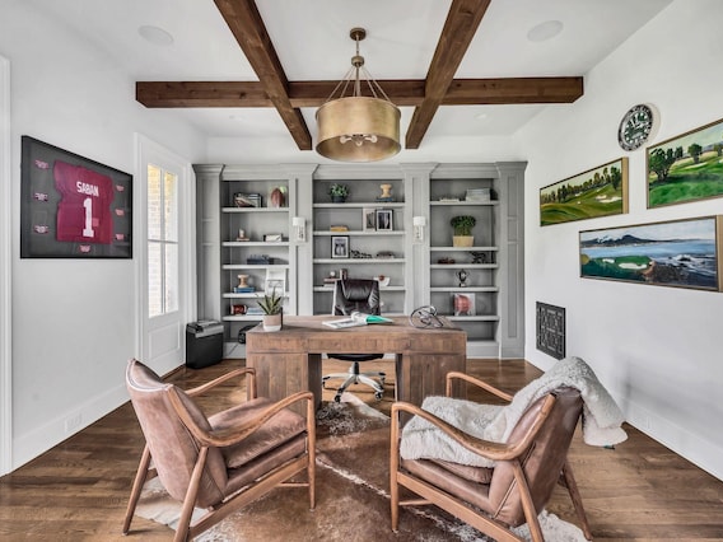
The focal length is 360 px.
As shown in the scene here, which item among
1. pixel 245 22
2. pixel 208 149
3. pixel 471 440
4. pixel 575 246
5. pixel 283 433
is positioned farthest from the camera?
pixel 208 149

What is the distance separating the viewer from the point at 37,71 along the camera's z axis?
7.54 ft

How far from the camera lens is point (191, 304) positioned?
442cm

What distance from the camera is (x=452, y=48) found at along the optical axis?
8.13ft

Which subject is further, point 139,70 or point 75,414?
point 139,70

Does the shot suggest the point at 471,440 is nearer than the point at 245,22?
Yes

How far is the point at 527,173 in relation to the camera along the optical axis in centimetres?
451

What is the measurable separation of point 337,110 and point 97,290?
243cm

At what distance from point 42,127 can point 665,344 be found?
4405 millimetres

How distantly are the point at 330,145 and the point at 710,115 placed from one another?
2.24 metres

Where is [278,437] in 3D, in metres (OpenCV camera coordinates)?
(-0.40, 0.80, 1.73)

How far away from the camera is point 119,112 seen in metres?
3.08

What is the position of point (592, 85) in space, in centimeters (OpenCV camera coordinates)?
(201, -162, 322)

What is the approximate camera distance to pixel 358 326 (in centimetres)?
272

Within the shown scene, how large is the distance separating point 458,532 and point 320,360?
1.61m

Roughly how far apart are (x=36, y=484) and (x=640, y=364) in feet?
13.1

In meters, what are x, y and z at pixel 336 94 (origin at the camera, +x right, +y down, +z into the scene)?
(-0.23, -1.64, 3.36)

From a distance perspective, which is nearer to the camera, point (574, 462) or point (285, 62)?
point (574, 462)

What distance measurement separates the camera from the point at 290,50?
9.20 ft

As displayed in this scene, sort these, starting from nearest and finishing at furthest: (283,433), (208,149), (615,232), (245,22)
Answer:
(283,433) < (245,22) < (615,232) < (208,149)

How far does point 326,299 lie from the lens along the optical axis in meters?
4.93

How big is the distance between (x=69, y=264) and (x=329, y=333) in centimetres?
194

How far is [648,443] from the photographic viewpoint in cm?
253
